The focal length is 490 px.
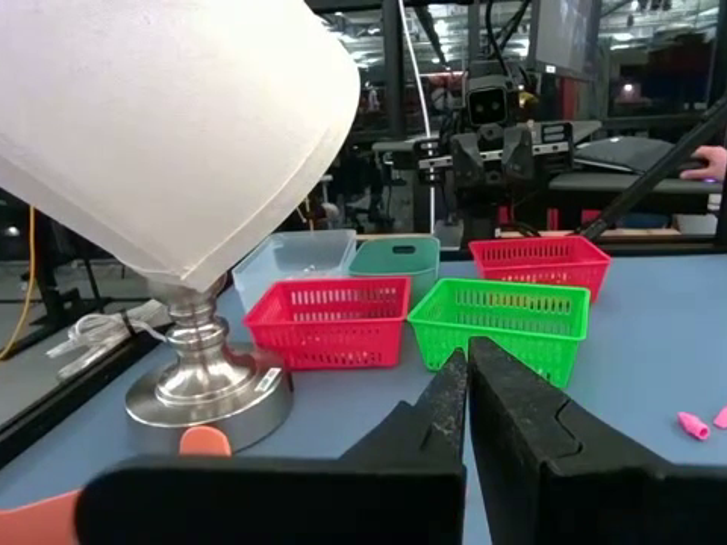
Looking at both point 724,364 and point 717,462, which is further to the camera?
point 724,364

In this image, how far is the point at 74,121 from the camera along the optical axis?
23.2 cm

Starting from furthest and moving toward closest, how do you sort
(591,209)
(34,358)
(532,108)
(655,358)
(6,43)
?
(34,358), (591,209), (532,108), (655,358), (6,43)

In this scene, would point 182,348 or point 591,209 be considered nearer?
point 182,348

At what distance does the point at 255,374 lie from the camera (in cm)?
40.1

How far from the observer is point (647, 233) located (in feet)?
2.548

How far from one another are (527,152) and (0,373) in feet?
7.588

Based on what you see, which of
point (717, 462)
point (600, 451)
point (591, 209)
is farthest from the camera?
point (591, 209)

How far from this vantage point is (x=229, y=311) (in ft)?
2.012

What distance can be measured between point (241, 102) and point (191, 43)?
3.3 centimetres

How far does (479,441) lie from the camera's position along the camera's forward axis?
0.284 feet

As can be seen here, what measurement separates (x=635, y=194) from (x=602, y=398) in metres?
0.406

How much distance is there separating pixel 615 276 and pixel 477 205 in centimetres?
21.1

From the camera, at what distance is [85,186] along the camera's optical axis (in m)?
0.249

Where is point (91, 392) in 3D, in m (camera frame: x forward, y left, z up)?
(0.469, 0.247, -0.110)

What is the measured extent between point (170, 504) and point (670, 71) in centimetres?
334.7

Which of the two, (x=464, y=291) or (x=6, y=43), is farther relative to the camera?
(x=464, y=291)

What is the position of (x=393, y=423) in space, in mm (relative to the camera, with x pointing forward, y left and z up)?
(67, -4, -21)

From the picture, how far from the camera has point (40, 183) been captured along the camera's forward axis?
24.4 centimetres

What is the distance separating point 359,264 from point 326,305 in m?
0.140

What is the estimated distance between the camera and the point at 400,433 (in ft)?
0.209

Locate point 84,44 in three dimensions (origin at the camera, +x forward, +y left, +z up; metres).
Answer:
(0.221, 0.119, 0.098)

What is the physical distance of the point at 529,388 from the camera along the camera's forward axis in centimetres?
7.7
